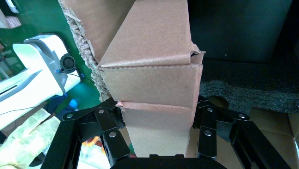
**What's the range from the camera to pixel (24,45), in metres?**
I'd estimate 1.489 m.

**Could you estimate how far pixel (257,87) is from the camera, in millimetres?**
The depth is 268 mm.

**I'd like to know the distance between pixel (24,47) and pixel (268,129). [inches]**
Approximately 78.0 in.

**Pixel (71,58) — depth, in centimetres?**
Around 168.0 cm.

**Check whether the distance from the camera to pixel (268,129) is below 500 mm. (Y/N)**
Y

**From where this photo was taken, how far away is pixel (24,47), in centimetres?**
About 152.1 cm from the camera.

